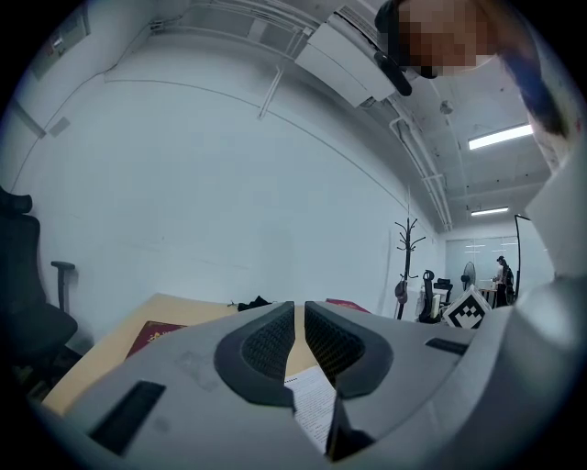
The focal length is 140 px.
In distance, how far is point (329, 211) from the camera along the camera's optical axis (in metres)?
1.074

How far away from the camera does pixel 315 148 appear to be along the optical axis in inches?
41.80

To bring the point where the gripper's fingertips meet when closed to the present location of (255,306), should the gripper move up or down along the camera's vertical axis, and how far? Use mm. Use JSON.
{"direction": "down", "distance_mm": 333}

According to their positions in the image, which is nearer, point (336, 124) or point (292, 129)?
point (292, 129)

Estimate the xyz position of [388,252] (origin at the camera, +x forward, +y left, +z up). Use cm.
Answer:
(154.3, -114.9, -23.1)

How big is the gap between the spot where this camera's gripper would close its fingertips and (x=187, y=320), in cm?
57.4

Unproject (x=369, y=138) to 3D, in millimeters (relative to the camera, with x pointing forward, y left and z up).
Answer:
(1614, -1038, 1376)

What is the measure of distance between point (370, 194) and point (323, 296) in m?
1.185

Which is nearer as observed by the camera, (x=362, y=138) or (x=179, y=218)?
(x=179, y=218)

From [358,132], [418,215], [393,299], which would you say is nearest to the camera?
[358,132]

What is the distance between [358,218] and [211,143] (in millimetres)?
1309

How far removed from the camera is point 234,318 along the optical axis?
0.077m

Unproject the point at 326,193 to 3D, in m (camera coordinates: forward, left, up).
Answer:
(1.076, -0.246, 0.332)

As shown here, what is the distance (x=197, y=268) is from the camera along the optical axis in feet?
2.004

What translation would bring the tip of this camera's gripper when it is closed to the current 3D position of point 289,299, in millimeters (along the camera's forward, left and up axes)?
(741, 53, -371)

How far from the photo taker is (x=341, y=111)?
136.4cm

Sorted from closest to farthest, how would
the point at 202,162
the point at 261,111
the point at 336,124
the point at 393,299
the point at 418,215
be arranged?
the point at 202,162
the point at 261,111
the point at 336,124
the point at 393,299
the point at 418,215

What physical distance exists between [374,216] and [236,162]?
1.430 meters

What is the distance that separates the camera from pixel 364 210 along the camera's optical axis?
132.6 centimetres

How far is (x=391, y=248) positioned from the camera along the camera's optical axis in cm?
159.7

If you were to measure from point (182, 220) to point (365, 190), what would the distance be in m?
1.589

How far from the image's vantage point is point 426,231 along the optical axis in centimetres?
274.5

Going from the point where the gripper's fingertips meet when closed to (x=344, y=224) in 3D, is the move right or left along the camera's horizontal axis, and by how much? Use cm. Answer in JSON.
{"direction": "right", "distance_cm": 40.3}

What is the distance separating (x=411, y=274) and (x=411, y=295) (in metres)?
0.886

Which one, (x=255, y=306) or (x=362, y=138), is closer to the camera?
(x=255, y=306)

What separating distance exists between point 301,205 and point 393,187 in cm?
173.1

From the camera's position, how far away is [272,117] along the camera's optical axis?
0.882 m
